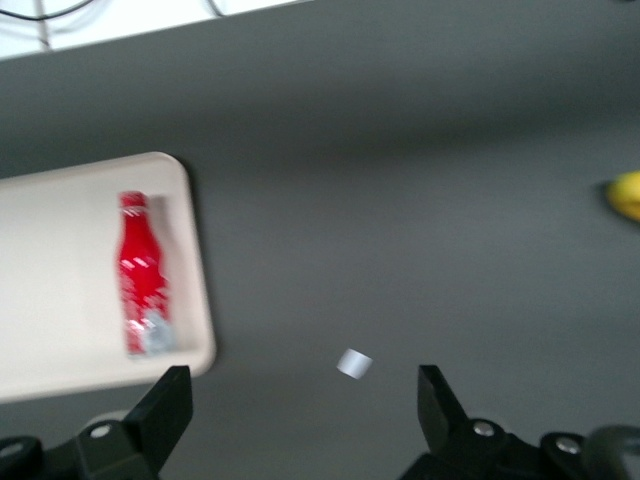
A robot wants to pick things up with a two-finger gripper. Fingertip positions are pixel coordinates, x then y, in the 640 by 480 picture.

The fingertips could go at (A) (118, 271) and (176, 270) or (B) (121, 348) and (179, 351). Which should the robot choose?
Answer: A

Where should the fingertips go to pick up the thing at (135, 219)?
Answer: [[114, 268], [179, 263]]

